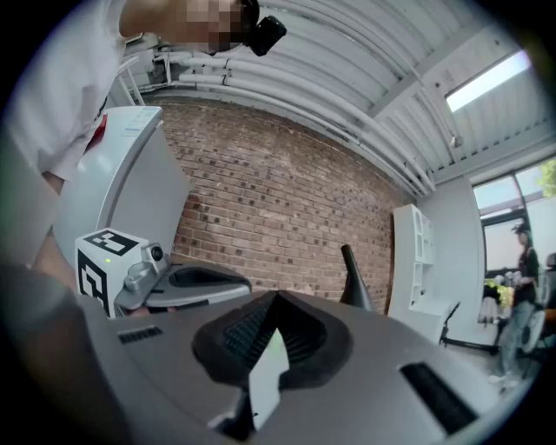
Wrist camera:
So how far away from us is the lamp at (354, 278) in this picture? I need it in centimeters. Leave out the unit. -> 42.8
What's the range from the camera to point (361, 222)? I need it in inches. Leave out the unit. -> 48.5
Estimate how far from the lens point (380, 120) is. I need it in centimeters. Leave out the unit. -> 106.6
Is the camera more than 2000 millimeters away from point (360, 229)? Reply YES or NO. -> NO
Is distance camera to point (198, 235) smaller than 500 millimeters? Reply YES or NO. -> NO
